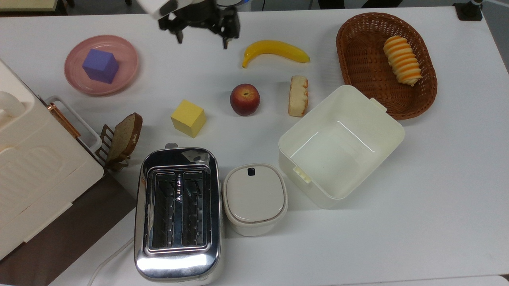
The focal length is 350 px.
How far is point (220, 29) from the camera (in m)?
0.652
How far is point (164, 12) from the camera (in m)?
0.527
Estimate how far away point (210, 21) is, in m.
0.632
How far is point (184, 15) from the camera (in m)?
0.585
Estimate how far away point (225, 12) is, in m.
0.620
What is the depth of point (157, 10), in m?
0.515
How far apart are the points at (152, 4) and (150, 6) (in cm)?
0.5
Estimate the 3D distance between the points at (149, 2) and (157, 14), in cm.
1.9
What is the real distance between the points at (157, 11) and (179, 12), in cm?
7.2
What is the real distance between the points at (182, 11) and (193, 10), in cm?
2.1
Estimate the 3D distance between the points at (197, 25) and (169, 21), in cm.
6.2
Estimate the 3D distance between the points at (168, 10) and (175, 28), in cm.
13.7
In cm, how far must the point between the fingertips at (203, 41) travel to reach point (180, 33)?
4.7
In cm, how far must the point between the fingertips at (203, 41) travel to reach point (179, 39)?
4.8
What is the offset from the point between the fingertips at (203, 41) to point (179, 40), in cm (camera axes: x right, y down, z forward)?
-4.6, 0.2, -1.2
